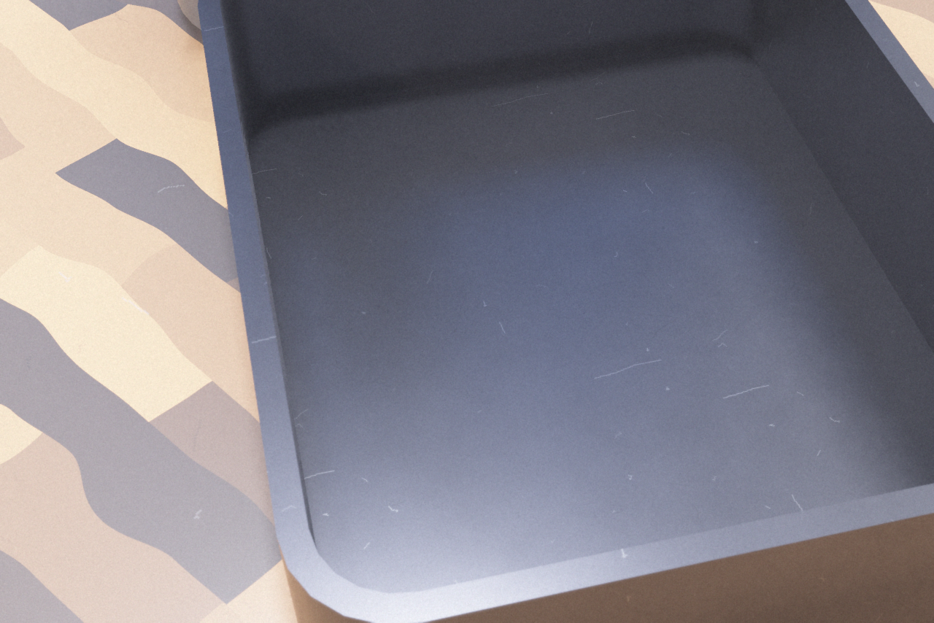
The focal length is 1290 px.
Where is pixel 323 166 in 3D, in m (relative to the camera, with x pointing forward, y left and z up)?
(0.499, 0.056, 0.056)

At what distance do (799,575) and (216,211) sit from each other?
266 millimetres

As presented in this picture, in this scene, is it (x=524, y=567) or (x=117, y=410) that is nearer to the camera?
(x=524, y=567)

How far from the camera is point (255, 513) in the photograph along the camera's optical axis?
0.398 metres

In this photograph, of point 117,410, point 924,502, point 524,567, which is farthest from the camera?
point 117,410

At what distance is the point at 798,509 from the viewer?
0.392m

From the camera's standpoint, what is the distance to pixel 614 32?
1.747 feet

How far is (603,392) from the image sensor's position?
42.3cm

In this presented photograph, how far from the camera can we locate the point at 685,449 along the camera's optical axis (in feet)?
1.337

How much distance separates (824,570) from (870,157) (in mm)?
184

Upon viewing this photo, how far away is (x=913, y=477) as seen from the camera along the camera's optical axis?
1.309 ft

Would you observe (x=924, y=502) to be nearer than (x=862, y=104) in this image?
Yes

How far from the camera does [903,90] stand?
0.420 meters

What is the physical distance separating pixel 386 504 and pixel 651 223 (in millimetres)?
153

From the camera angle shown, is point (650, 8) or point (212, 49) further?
point (650, 8)

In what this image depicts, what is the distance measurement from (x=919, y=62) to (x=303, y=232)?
270 millimetres

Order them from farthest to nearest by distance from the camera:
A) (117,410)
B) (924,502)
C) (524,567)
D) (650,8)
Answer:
1. (650,8)
2. (117,410)
3. (524,567)
4. (924,502)

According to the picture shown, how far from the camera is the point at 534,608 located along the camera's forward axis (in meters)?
0.301

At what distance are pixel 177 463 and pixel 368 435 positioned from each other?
0.202ft

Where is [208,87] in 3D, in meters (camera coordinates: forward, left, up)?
(0.537, 0.108, 0.094)

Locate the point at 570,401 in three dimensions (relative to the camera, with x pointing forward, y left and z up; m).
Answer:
(0.421, -0.034, -0.030)

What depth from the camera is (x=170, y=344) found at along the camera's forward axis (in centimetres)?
44.4

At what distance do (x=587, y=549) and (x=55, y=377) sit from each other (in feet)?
0.621
